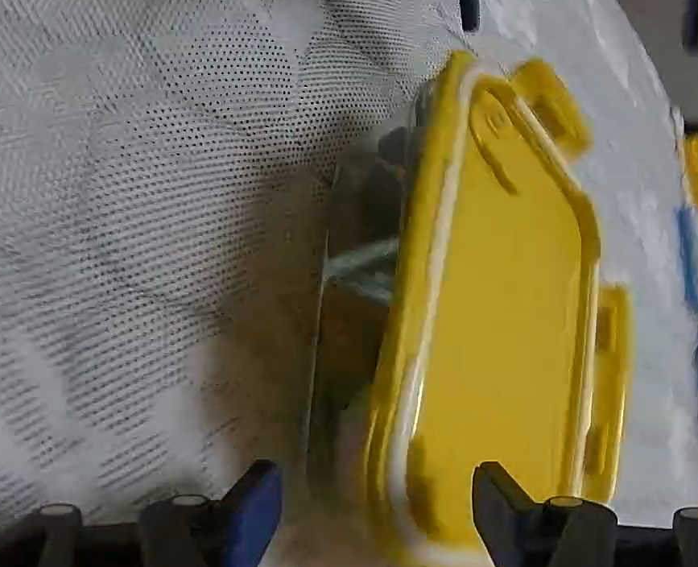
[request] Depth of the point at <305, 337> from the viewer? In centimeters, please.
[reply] 21.4
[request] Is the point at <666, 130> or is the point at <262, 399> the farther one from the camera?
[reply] point at <666, 130>
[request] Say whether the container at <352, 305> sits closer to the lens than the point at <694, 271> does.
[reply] Yes
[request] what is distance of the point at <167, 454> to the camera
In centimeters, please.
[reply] 16.6
